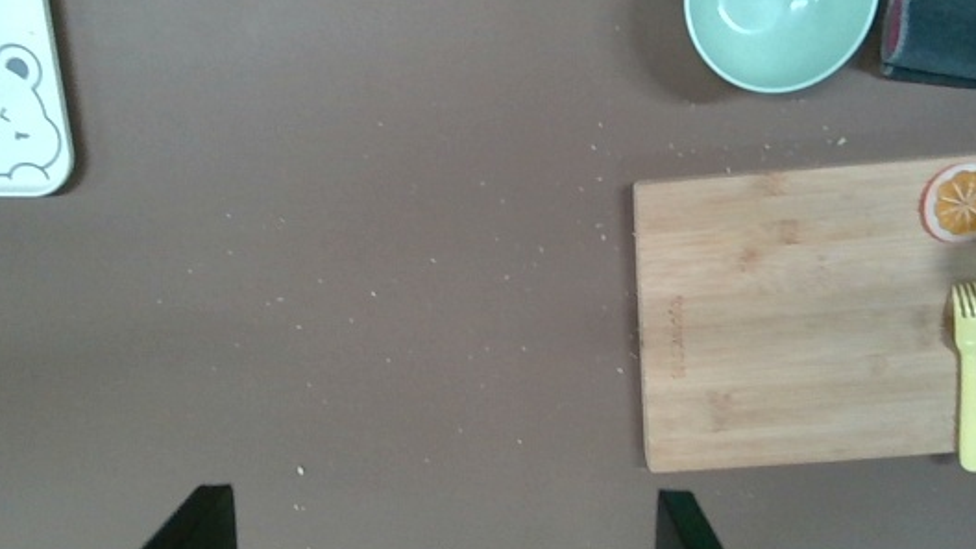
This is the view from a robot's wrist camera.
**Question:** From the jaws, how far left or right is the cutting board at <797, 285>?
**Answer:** Right by 23.5 cm

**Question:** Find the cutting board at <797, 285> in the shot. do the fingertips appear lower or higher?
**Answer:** Lower

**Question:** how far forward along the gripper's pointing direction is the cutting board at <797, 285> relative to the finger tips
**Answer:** 36.5 cm

